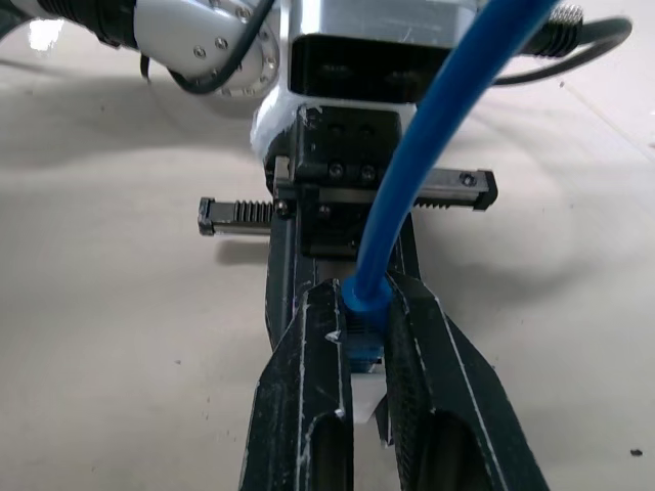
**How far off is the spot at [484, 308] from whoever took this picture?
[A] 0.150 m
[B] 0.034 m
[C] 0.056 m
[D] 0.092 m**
A

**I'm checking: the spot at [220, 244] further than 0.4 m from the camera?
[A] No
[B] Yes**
A

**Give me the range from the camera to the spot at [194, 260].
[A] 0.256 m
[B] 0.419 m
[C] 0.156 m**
C

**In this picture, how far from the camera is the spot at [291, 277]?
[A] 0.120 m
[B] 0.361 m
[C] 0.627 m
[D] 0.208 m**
A

